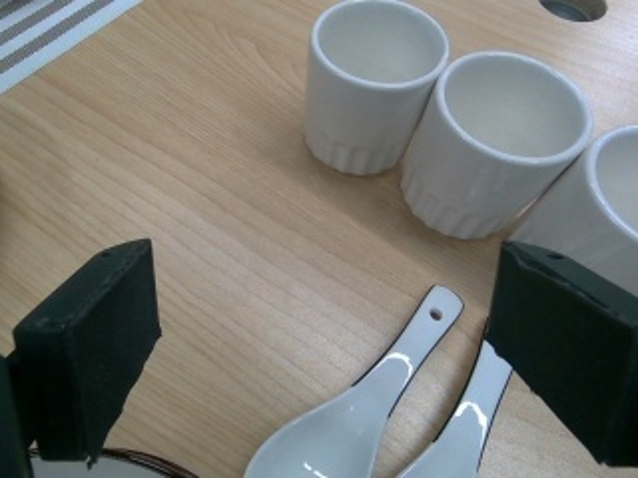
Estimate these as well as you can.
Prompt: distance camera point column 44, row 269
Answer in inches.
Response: 7.9in

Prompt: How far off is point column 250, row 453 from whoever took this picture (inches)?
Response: 6.9in

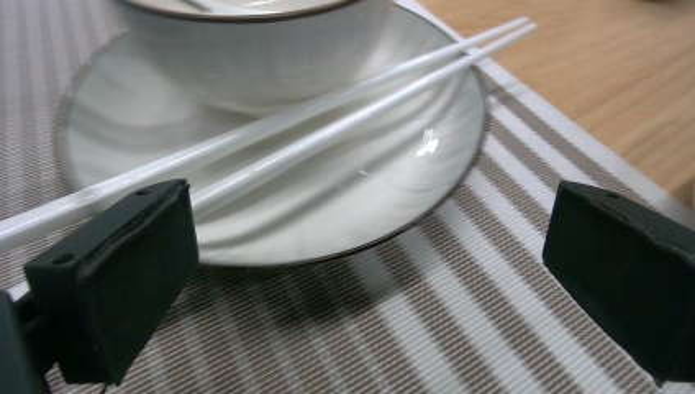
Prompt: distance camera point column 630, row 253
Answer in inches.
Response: 2.6in

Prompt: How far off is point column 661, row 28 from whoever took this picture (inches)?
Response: 10.1in

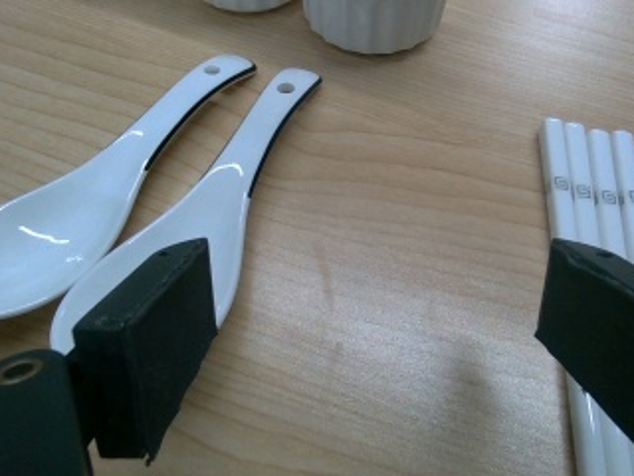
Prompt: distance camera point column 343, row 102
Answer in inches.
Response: 6.8in

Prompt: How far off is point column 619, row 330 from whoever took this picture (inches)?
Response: 2.8in

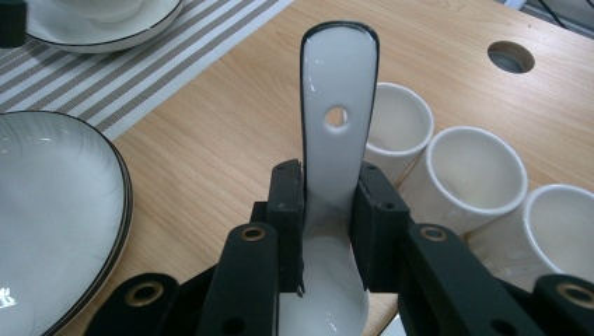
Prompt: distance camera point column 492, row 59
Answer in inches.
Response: 13.2in

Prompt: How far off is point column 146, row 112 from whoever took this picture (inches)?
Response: 11.3in

